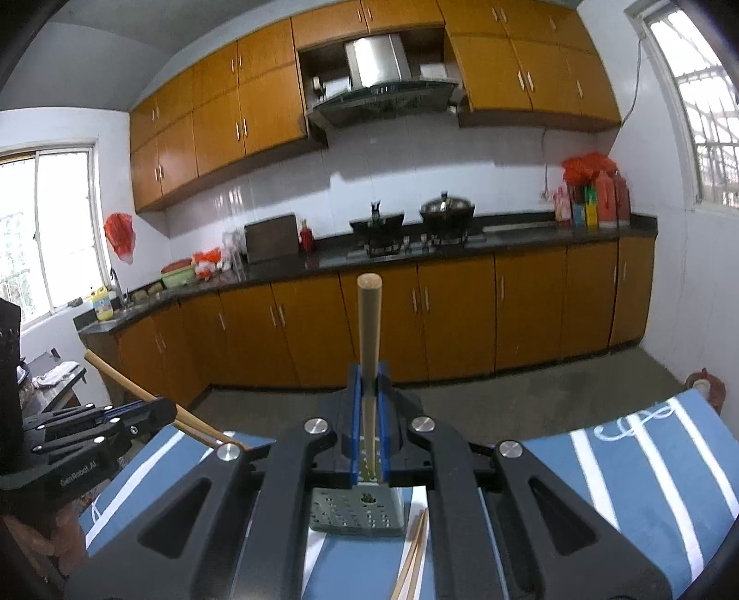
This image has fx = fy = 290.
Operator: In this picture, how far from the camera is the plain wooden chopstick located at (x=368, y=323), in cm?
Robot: about 9.2 centimeters
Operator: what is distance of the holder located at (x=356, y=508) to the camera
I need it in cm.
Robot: about 24.4 centimeters
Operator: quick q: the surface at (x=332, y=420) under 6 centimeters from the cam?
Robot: no
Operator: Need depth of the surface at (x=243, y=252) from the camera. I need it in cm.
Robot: about 195.2 centimeters
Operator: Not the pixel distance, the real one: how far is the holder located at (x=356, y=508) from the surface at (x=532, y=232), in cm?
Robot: about 159.6 centimeters
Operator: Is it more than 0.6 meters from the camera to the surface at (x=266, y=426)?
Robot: yes
